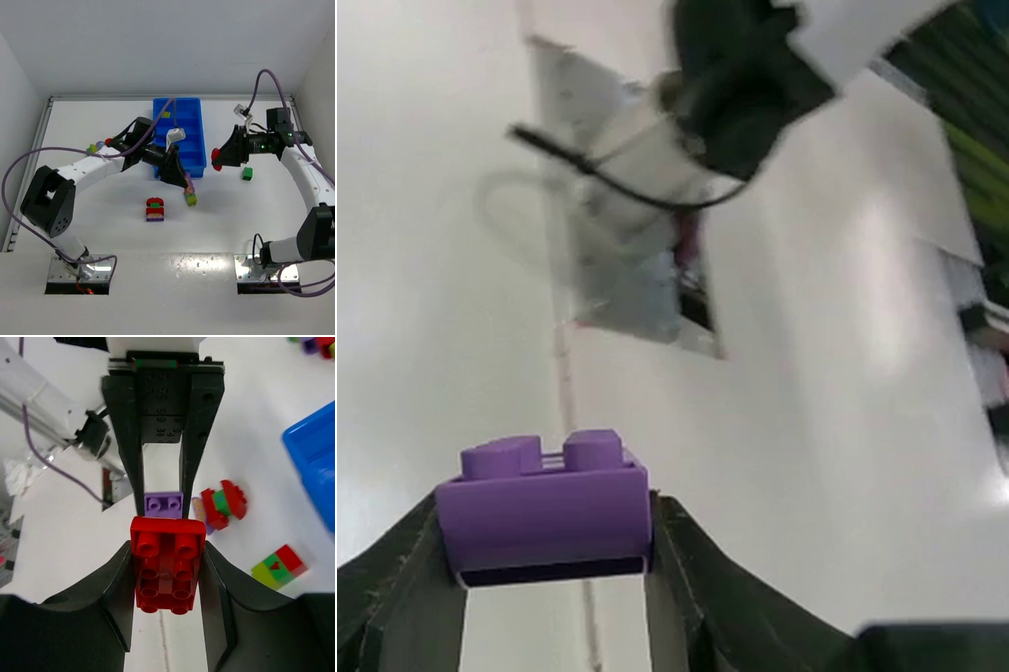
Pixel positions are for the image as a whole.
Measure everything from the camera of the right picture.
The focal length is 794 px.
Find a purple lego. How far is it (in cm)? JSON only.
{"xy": [545, 509], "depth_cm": 12.3}
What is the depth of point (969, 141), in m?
3.739
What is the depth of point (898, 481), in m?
0.614
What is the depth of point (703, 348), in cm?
51.3
